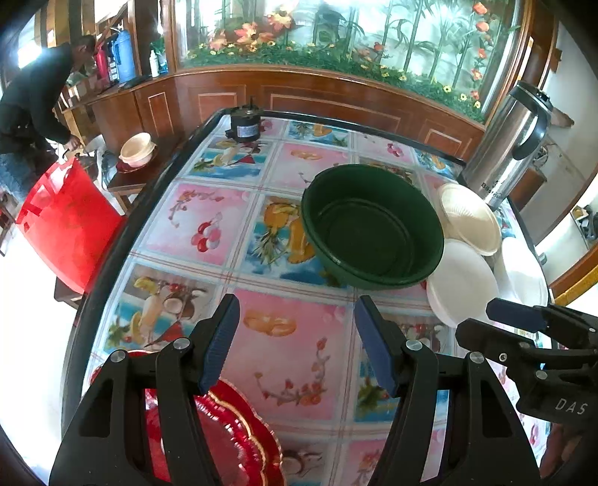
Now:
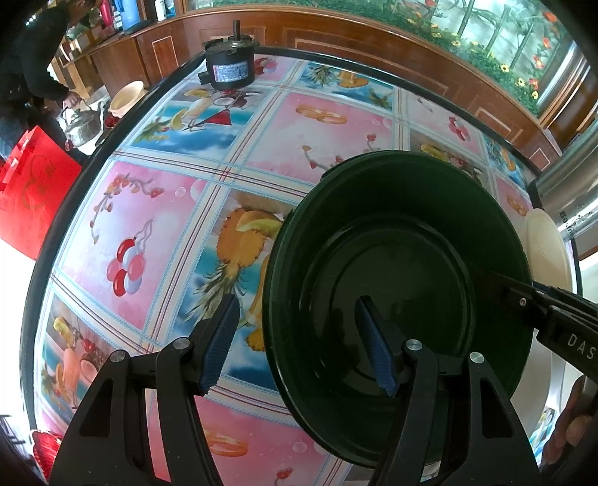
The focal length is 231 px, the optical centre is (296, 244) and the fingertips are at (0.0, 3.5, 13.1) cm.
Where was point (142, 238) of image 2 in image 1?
[216, 221]
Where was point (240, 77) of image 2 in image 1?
[253, 134]
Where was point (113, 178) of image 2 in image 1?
[181, 192]
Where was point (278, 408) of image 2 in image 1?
[310, 292]
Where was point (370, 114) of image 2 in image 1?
[334, 151]
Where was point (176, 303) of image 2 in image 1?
[244, 248]
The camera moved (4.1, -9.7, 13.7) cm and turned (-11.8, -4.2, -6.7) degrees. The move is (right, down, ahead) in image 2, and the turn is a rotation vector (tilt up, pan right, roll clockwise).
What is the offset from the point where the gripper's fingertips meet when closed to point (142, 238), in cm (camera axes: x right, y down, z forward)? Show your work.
Same point in image 1: (216, 221)
Lens distortion: too large to triangulate
Depth by eye ≈ 14.9 cm
Right of the camera ≈ -11.8 cm
Down from the camera ≈ -0.5 cm
From the fingertips = (right, down, depth) - fingertips = (-11.8, -0.5, 14.9) - (0.0, 3.5, 13.1) = (-11.8, -4.0, 1.8) cm
Between the fingers? no
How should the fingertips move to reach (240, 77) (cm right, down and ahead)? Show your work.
Same point in image 1: (253, 134)
Lens distortion: too large to triangulate
Depth by eye ≈ 21.0 cm
Right of the camera ≈ -6.5 cm
Down from the camera ≈ -19.3 cm
From the fingertips = (right, down, depth) - fingertips = (-6.5, -19.3, 21.0) - (0.0, 3.5, 13.1) = (-6.5, -22.8, 7.9) cm
Between the fingers? no
